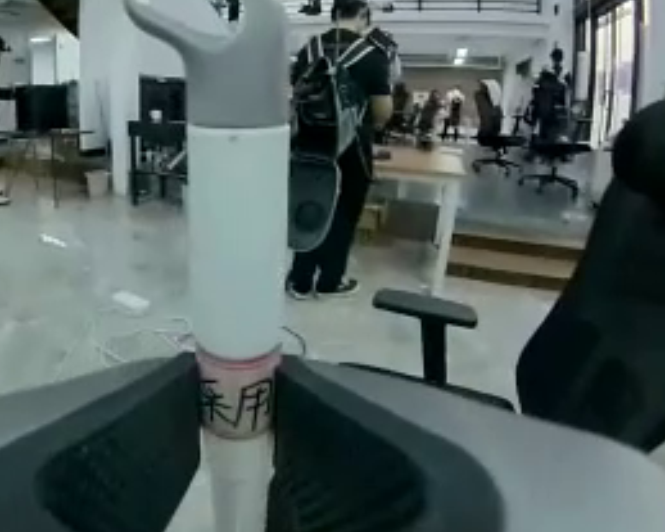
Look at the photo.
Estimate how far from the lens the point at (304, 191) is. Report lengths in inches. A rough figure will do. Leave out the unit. 70
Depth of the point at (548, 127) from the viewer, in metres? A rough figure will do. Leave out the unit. 3.76
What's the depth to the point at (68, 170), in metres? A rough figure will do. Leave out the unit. 3.92
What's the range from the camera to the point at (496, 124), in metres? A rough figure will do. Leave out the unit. 4.72
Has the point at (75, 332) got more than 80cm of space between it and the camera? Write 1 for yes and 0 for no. 1
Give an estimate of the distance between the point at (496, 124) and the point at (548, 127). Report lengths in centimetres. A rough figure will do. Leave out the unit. 105
